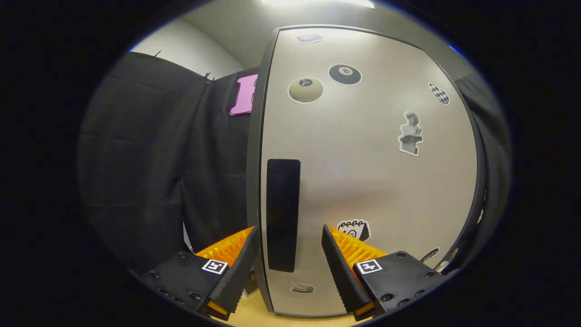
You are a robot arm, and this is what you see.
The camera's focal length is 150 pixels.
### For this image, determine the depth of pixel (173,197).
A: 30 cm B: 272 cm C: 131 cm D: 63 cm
D

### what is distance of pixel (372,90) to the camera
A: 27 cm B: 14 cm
B

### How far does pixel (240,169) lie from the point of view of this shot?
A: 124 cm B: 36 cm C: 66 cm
C

